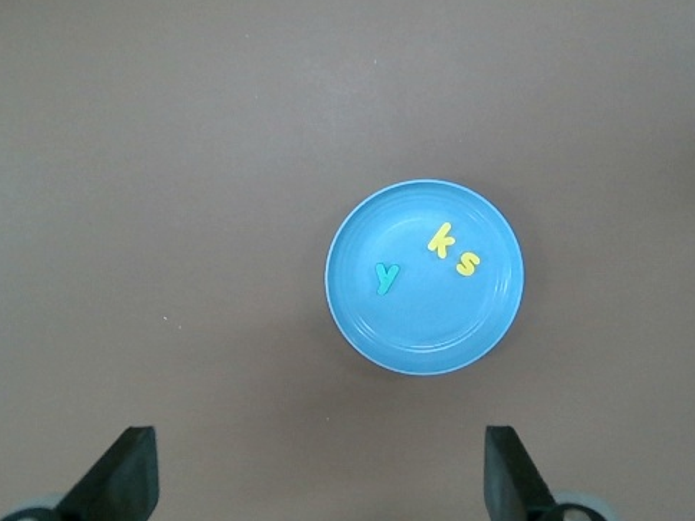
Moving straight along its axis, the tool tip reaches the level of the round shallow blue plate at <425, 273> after 406 mm.
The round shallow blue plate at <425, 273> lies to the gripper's right.
